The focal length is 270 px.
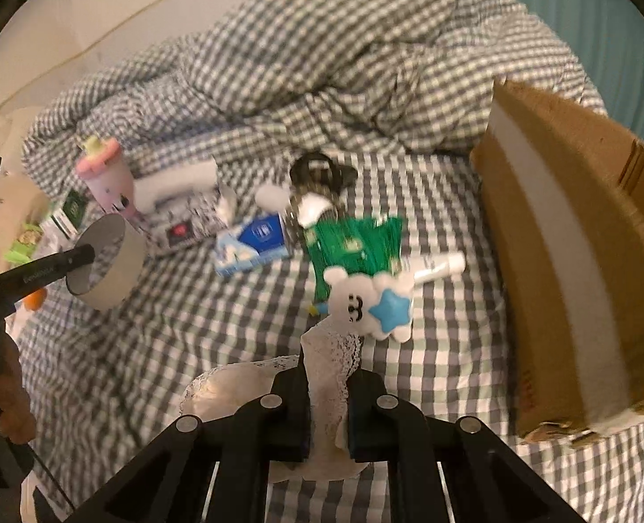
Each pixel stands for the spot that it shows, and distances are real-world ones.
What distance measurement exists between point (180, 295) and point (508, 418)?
1.008 ft

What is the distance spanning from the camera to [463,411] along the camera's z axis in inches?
5.94

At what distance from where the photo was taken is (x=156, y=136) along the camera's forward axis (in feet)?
1.261

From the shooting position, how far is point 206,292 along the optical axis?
246 millimetres

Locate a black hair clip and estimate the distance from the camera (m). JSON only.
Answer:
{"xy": [324, 176], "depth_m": 0.306}

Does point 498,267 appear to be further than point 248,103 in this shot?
No

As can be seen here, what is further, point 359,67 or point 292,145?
point 292,145

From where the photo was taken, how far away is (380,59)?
27.7cm

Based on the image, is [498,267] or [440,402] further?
[498,267]

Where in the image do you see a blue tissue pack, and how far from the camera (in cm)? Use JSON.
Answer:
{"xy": [257, 242], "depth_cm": 25.4}

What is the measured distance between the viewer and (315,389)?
0.090m

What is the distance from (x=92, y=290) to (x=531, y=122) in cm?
33.5

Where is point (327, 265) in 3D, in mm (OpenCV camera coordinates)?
(5, 4, 225)

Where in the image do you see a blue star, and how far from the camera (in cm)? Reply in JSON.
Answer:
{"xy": [372, 304], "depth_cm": 17.7}

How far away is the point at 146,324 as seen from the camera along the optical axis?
0.227 m

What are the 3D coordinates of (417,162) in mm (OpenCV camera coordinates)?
(130, -137, 342)

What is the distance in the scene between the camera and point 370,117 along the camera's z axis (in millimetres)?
341

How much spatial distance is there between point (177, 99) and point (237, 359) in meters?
0.386

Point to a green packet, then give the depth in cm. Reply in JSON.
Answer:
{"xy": [359, 246], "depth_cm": 21.9}

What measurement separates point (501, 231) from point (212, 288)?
267mm

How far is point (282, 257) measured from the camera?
25.8 cm

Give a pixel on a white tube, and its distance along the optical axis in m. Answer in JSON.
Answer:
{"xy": [439, 266], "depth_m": 0.219}

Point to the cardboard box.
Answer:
(572, 255)
